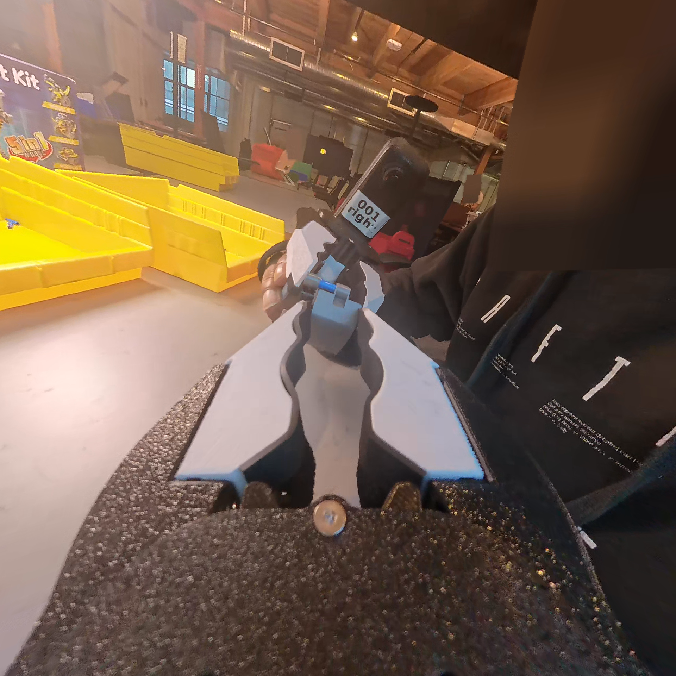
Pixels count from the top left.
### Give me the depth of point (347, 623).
40 mm

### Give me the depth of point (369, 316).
124 mm

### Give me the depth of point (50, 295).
324 mm

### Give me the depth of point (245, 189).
1123 mm

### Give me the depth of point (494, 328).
278 mm

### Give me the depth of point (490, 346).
258 mm

